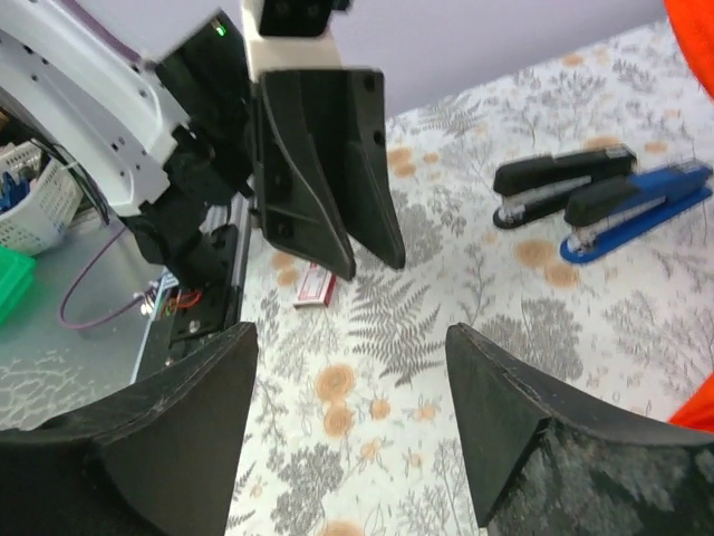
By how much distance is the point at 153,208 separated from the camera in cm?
52.0

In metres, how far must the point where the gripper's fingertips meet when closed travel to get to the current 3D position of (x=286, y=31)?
0.203

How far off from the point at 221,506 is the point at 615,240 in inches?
17.72

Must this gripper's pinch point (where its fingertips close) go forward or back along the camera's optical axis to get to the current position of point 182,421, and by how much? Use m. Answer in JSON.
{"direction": "back", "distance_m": 0.065}

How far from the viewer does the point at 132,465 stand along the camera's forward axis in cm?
6.6

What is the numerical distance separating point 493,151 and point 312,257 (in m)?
0.435

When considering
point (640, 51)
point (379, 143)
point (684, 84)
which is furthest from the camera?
point (640, 51)

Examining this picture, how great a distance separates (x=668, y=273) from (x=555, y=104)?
12.66 inches

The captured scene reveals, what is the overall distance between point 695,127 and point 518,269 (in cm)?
27.0

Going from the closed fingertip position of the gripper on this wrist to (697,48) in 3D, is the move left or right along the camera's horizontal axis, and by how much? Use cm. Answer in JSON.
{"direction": "right", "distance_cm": 15.5}

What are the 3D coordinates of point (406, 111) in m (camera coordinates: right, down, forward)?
(0.085, -0.268, 0.830)

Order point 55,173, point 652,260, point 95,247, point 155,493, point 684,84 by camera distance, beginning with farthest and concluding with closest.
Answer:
point 55,173, point 95,247, point 684,84, point 652,260, point 155,493

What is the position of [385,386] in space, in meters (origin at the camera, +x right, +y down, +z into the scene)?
(0.026, 0.109, 0.440)

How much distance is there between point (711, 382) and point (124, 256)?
2.487 ft

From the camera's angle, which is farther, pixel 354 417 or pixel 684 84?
pixel 684 84

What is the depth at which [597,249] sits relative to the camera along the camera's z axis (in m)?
0.455

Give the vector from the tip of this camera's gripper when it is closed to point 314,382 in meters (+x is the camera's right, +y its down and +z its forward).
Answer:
(-0.040, 0.092, 0.321)

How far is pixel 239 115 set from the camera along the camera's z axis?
1.166 ft

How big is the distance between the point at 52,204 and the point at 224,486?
925mm

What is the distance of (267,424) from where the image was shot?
1.493 ft

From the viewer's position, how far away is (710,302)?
39.1 centimetres

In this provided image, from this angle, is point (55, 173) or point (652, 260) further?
point (55, 173)

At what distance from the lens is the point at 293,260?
2.003 ft

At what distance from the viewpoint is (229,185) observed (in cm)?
39.4

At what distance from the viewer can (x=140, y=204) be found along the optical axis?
0.507 metres

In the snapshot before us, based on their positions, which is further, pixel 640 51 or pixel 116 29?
pixel 640 51

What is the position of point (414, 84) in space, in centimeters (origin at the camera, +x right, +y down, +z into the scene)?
(9.4, -30.2, 79.8)
